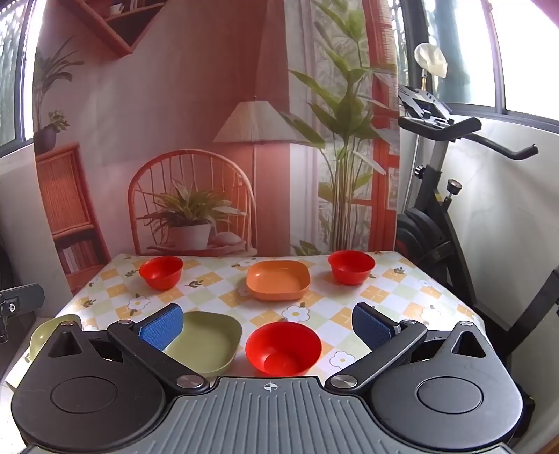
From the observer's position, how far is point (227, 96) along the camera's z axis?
25.87 inches

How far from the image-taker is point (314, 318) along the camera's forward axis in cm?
51.0

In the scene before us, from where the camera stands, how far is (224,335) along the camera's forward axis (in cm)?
46.9

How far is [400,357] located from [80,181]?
924mm

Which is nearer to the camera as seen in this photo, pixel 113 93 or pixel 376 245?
pixel 113 93

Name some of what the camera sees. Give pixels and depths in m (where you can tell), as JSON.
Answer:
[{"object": "checked floral tablecloth", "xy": [391, 297], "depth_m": 0.554}, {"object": "bowl", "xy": [161, 272]}, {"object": "plate", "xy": [277, 280], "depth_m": 0.641}]

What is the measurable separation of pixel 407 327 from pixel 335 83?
2.668 ft

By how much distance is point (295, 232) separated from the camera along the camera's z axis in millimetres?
880

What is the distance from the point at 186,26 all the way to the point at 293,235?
77.2 centimetres

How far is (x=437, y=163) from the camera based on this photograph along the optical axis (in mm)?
737

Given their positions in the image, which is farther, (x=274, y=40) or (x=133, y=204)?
(x=133, y=204)

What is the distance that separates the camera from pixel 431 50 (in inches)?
33.25

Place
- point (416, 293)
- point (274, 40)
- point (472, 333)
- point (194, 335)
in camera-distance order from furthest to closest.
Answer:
point (274, 40), point (416, 293), point (194, 335), point (472, 333)

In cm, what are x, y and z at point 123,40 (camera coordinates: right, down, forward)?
(-43.2, -61.0, 51.3)

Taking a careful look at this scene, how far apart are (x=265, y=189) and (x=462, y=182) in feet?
2.875

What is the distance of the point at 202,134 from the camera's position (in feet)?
2.285

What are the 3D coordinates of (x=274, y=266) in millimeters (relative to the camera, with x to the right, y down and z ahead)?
(20, 60, 672)

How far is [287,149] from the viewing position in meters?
0.756
